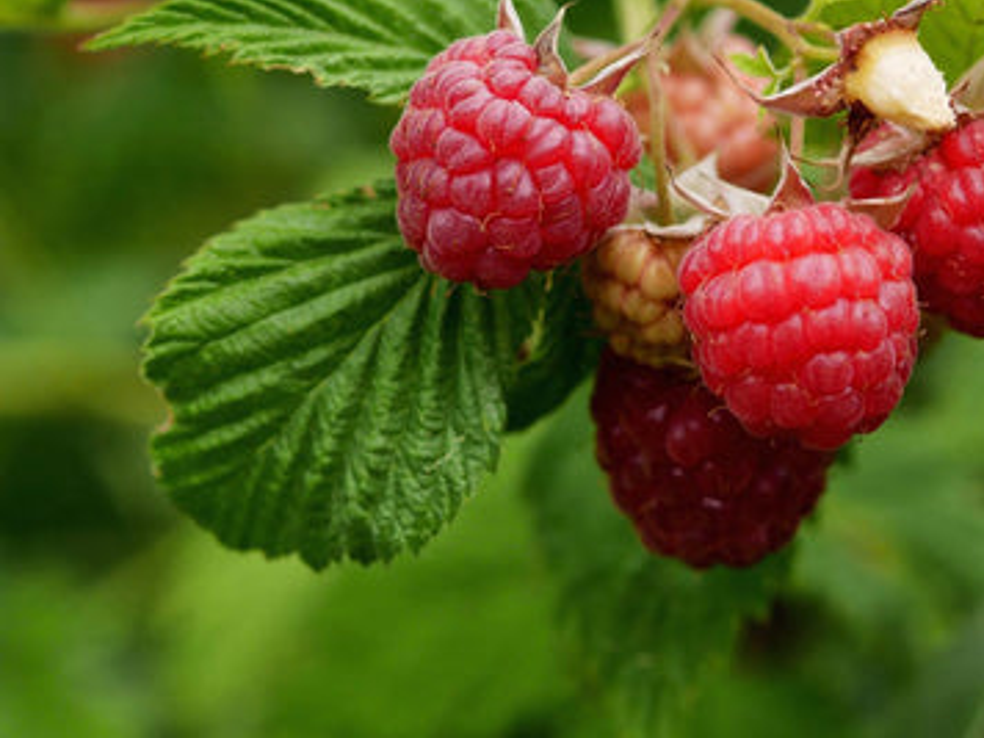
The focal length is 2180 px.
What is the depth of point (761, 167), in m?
0.204
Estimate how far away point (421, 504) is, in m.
0.179
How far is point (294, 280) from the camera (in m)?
0.184
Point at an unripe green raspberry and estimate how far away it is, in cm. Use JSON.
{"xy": [639, 297], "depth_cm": 17.8}
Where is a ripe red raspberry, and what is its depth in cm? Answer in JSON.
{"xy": [507, 164], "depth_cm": 17.1}
